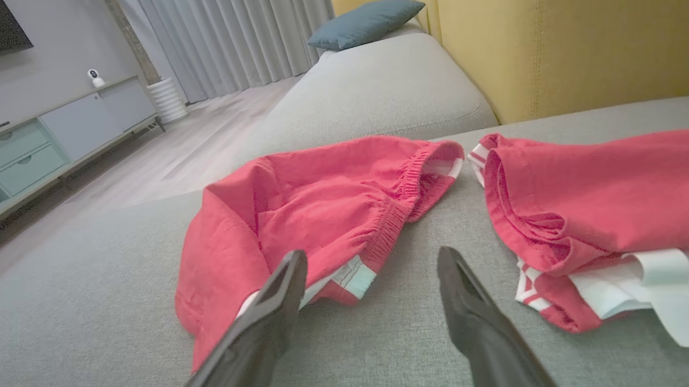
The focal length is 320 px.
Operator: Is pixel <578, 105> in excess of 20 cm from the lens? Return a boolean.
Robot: true
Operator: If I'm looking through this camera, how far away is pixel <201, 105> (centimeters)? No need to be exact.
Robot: 381
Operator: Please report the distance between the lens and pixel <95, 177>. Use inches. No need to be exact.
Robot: 93
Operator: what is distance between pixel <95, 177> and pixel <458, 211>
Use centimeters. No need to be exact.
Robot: 280
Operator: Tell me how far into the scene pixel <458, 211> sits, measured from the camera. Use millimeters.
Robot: 260
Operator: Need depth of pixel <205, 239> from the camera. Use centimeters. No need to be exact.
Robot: 22
